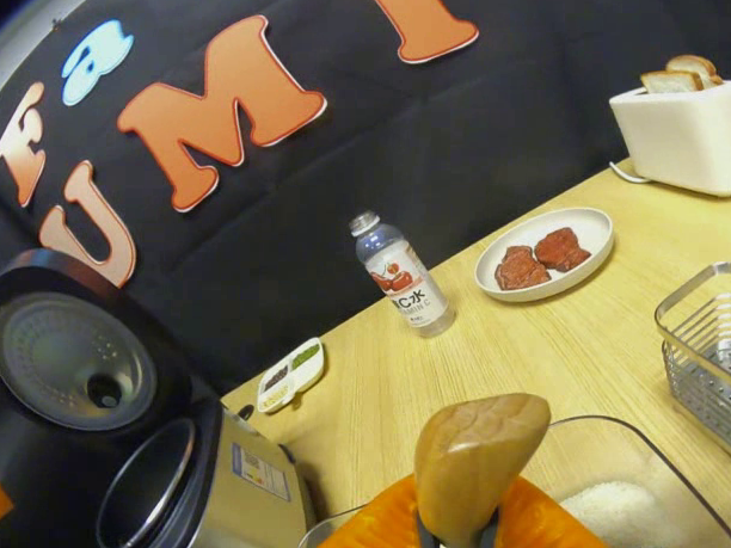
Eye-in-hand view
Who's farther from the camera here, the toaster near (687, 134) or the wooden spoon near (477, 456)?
toaster
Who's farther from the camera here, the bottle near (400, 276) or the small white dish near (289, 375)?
small white dish
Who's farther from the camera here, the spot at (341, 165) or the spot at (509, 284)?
spot at (341, 165)
